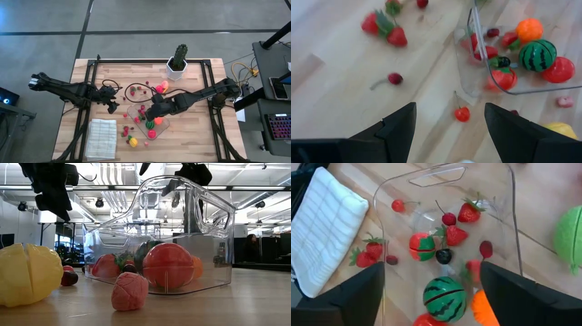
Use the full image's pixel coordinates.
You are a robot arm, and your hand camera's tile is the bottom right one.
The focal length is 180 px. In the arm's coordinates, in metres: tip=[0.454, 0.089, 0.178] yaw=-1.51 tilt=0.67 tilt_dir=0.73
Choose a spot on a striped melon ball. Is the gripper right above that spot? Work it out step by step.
Striped melon ball: at (443, 297)
Where the gripper would land: (479, 266)
Offset right in the image ≈ -0.038 m
Offset up in the image ≈ -0.040 m
Image right, in the arm's axes = (cos(yaw), sin(yaw)) = (cos(-1.51), sin(-1.51)) = (0.061, -0.998)
Image up, in the arm's axes = (-sin(yaw), cos(yaw)) = (0.998, 0.061)
Move = offset right × image right + offset up × image up = -0.038 × (0.061, -0.998) + (-0.040) × (0.998, 0.061) = (-0.042, 0.035) m
Goal = tip + move = (0.454, 0.089) + (-0.042, 0.035) = (0.412, 0.124) m
Distance to move = √((-0.042)² + 0.035²) = 0.055 m
Lined up (within 0.02 m)? 0.055 ≥ 0.02, so no
